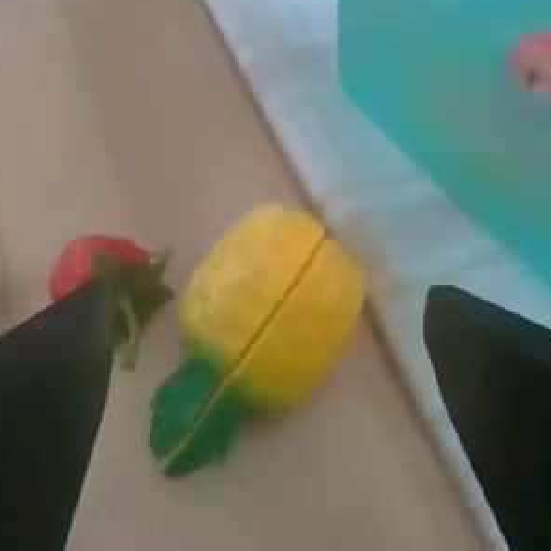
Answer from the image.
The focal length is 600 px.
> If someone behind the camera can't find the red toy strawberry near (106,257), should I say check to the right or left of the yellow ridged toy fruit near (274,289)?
Left.
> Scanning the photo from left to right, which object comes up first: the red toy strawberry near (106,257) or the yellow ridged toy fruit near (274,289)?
The red toy strawberry.
